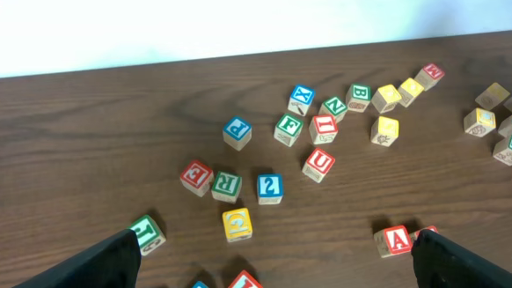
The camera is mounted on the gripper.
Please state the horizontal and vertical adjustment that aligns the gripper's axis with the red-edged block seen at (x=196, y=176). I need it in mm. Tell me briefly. Move the gripper 95 mm left and 117 mm down.
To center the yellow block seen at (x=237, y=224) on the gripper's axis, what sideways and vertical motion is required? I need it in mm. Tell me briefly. The gripper should go 41 mm left and 154 mm down.
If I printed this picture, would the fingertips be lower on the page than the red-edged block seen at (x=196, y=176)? Yes.
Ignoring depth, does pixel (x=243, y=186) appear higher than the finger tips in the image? Yes.
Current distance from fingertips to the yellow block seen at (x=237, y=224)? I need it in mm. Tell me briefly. Looks like 243 mm.
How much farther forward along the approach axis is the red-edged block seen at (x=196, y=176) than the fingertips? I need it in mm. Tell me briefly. About 227 mm.
